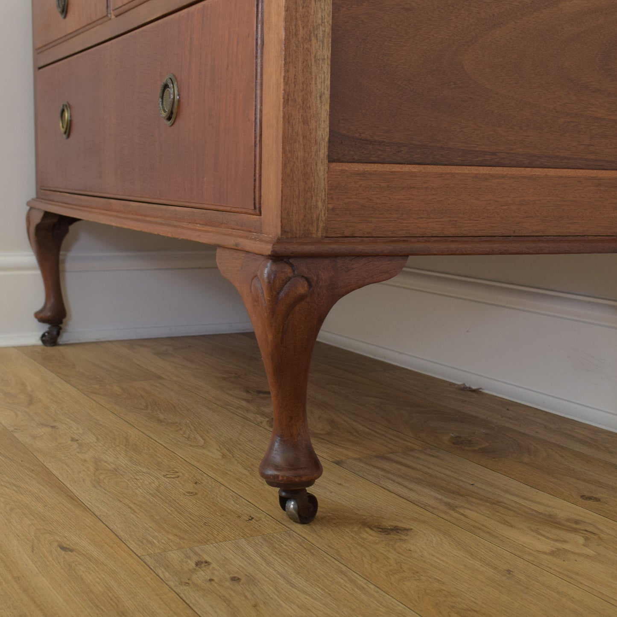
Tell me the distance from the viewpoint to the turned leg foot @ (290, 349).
Roughly 109.3 cm from the viewpoint.

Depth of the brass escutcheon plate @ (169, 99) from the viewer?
Roughly 127.0 cm.

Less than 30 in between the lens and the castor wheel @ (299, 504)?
nope

